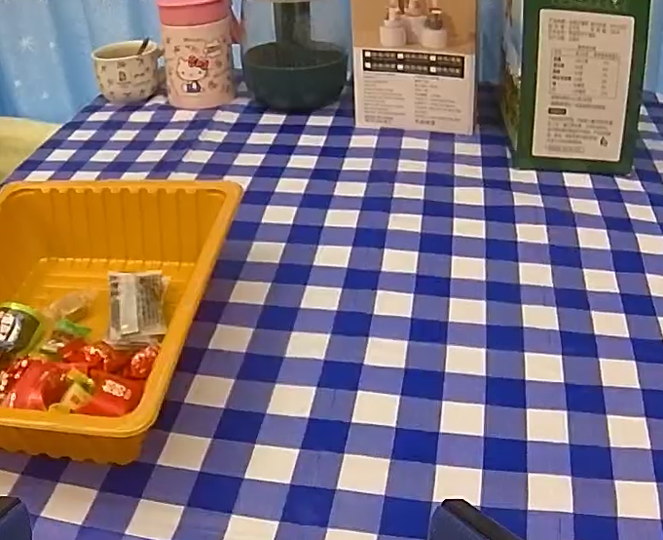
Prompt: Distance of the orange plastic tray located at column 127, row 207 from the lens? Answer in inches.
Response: approx. 23.4 inches

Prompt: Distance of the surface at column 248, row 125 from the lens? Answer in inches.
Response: approx. 33.1 inches

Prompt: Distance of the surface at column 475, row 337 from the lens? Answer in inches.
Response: approx. 20.7 inches

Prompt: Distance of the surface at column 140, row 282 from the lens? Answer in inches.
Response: approx. 21.5 inches

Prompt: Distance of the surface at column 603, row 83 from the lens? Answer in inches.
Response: approx. 26.3 inches

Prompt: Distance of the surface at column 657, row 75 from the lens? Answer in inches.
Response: approx. 37.2 inches

